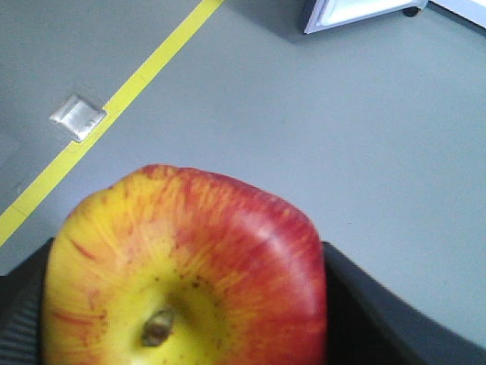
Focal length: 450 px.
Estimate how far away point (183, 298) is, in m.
0.097
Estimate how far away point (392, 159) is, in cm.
120.2
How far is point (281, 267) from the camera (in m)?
0.094
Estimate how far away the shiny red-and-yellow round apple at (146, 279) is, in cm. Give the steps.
True size ≈ 6.1 cm
Opposite edges: (46, 279), (325, 279)
Apparent size = 325 − 46 = 279 px
Distance from the camera = focal length × true size ÷ apparent size = 450 × 6.1 ÷ 279 = 9.8 cm
